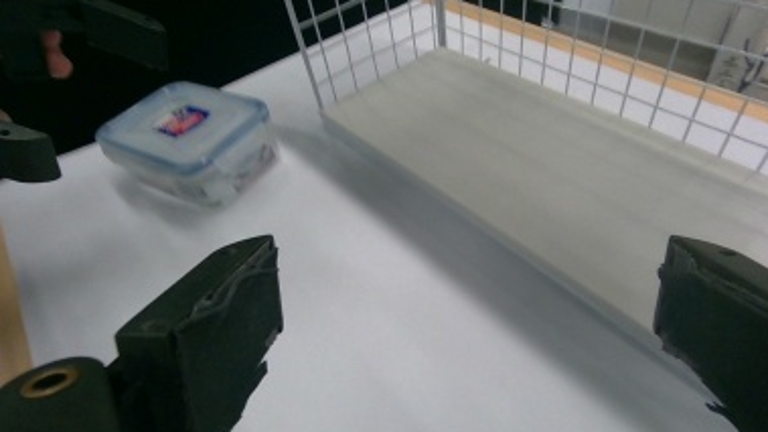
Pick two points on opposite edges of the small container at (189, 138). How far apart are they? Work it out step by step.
Real span ≈ 13.1 cm
Edge pixels: (112, 121), (273, 163)
Apparent span = sqrt((273 - 112)^2 + (163 - 121)^2) = 166 px
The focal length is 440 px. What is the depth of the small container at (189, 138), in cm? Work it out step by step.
Depth = focal length * real span / apparent span = 440 * 13.1 / 166 = 34.7 cm
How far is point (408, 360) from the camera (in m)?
0.25
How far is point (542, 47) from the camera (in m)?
0.45
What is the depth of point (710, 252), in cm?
8.3
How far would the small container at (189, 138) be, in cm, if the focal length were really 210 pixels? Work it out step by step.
Depth = focal length * real span / apparent span = 210 * 13.1 / 166 = 16.6 cm
